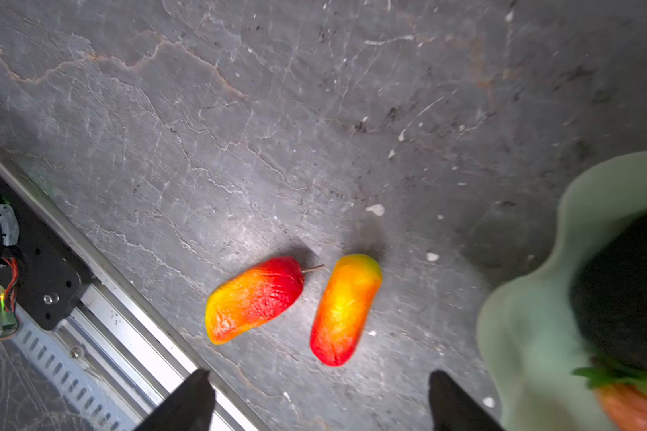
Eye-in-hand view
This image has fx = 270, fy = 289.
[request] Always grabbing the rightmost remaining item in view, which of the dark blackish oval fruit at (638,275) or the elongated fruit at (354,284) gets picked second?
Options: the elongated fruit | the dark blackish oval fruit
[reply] the elongated fruit
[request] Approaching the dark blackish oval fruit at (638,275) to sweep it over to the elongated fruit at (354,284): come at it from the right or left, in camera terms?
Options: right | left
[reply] right
